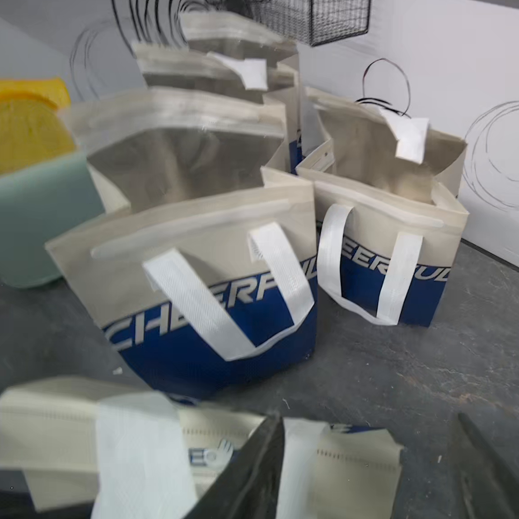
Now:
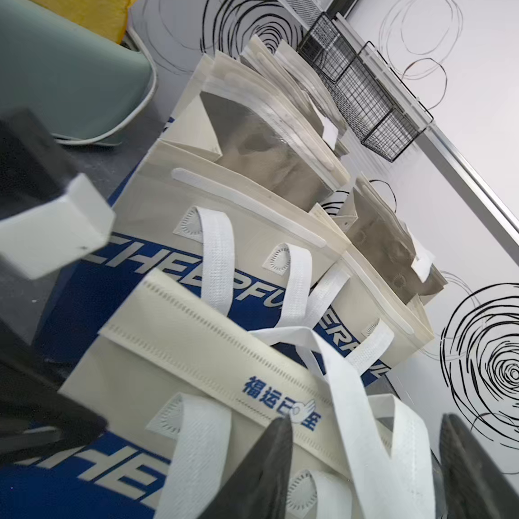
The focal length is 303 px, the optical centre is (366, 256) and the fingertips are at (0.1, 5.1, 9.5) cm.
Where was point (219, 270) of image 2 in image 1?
[196, 301]
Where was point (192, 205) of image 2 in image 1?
[142, 264]
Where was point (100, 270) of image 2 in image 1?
[138, 346]
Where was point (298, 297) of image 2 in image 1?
[289, 273]
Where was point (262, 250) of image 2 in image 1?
[240, 249]
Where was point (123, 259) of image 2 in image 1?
[142, 333]
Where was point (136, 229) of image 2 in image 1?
[127, 307]
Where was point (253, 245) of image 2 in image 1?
[228, 251]
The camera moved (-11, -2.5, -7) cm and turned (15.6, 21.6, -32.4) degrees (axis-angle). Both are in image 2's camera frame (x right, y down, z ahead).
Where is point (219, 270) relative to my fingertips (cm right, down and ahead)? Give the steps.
Match in image 1: (196, 301)
Lens distortion: small
Without the rotation = (196, 301) rotated by (-15.6, -21.6, 32.4) degrees = (-38, 234)
Shift in x = -38 − 219 = -257 px
Pixels from centre = -38 − 366 = -404 px
Depth = (focal length × move right − pixels from centre × move ahead) / shift = (303 × (-11) − (-404) × (-7)) / (-257) = (-3333 − 2828) / (-257) = -6161 / (-257) = 24.0 cm
Right of the camera = (x − centre x) × depth / focal length = (219 − 366) × 24.0 / 303 = -11.6 cm
Down from the camera = (y − centre y) × depth / focal length = (270 − 256) × 24.0 / 303 = 1.1 cm
Offset = (right, down, depth) − fingertips = (-11.6, 1.1, 24.0) − (0.1, 5.1, 9.5) = (-11.7, -4.0, 14.5) cm
Is that point where the fingertips would close? no
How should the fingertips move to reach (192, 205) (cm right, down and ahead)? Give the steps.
Match in image 1: (142, 264)
Lens distortion: small
Without the rotation = (142, 264) rotated by (-15.6, -21.6, 32.4) degrees = (-78, 146)
Shift in x = -78 − 192 = -270 px
Pixels from centre = -78 − 366 = -444 px
Depth = (focal length × move right − pixels from centre × move ahead) / shift = (303 × (-11) − (-444) × (-7)) / (-270) = (-3333 − 3108) / (-270) = -6441 / (-270) = 23.9 cm
Right of the camera ≈ -13.7 cm
Down from the camera ≈ -3.7 cm
Offset = (right, down, depth) − fingertips = (-13.7, -3.7, 23.9) − (0.1, 5.1, 9.5) = (-13.8, -8.8, 14.4) cm
Is that point where the fingertips would close? no
